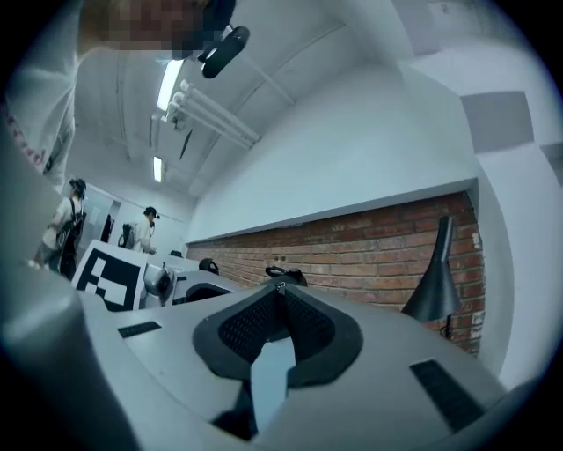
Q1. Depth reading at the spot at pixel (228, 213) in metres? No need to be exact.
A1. The depth is 1.7 m.

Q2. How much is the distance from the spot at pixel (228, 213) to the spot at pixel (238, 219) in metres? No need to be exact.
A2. roughly 0.4 m

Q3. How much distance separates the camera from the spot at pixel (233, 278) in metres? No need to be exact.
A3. Its depth is about 1.4 m.

